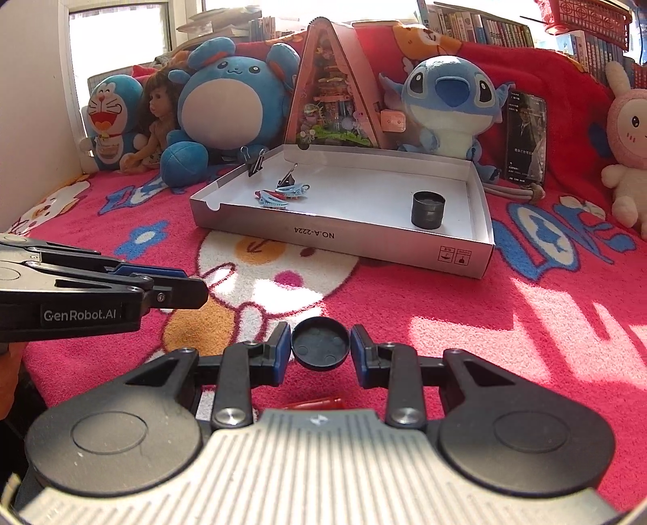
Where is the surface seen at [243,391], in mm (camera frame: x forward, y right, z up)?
(68, -19, -33)

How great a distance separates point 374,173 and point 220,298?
28.8 centimetres

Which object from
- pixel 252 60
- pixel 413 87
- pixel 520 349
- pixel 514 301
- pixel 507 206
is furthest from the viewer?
pixel 252 60

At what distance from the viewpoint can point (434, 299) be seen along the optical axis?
0.214 metres

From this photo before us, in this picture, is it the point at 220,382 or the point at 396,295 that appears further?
the point at 396,295

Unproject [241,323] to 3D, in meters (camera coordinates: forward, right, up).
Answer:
(0.204, -0.055, -0.046)

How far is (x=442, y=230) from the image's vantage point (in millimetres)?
288

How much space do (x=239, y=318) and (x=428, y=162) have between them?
0.335 meters

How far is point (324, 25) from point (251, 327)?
41.2 centimetres

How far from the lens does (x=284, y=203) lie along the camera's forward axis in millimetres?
330

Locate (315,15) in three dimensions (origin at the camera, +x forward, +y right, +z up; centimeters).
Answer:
(60.6, -1.4, 63.9)

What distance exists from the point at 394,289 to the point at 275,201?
0.174 metres

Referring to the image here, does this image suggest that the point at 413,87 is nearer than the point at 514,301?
No

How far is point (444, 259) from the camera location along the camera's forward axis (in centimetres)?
22.9

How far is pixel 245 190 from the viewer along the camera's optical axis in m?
0.380

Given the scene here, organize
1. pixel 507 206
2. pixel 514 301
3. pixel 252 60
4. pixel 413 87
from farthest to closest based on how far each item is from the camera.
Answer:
1. pixel 252 60
2. pixel 413 87
3. pixel 507 206
4. pixel 514 301

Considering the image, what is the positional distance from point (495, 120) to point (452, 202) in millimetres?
166

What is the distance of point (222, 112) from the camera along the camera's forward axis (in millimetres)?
429

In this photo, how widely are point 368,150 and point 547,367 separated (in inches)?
14.39

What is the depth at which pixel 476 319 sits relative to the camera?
0.194 m

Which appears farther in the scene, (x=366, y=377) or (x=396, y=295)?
(x=396, y=295)

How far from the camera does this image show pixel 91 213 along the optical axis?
391 millimetres

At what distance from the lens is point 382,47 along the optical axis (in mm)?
427
